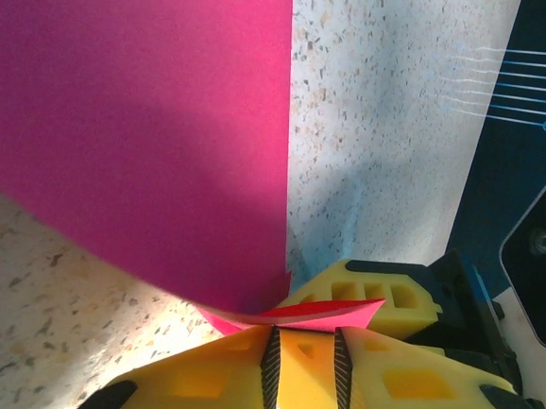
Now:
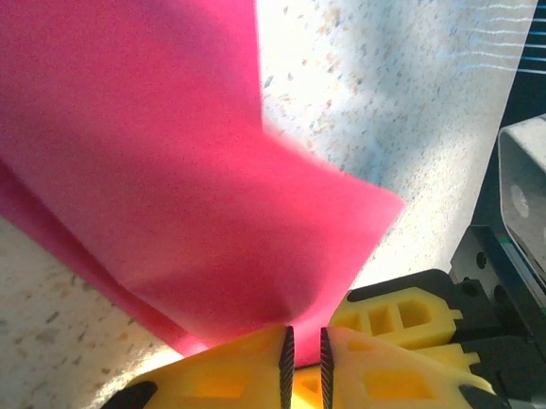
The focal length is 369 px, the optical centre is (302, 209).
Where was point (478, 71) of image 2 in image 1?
[447, 121]
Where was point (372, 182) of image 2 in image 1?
[349, 221]
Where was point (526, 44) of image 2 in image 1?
[494, 94]
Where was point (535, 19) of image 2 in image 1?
[501, 72]
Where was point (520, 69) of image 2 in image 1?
[488, 115]
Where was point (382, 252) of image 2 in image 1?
hidden
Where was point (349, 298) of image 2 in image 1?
moved
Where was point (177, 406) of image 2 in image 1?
on the gripper
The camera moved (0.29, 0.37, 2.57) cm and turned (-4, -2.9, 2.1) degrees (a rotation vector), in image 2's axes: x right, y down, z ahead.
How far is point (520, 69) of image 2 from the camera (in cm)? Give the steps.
In image 1: (488, 115)
Lens distortion: small
Without the rotation = (488, 115) rotated by (4, 2.9, -2.1) degrees = (512, 76)
Parallax in x = 512 - 520 = -8 px, too small to triangulate
Estimated depth: about 56.4 cm
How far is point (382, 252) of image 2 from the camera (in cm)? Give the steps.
In image 1: hidden, so can't triangulate
Estimated depth: about 22.0 cm
